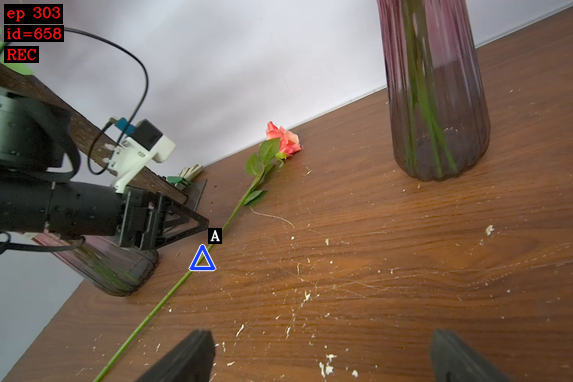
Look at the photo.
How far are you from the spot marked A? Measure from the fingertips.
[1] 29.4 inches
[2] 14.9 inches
2
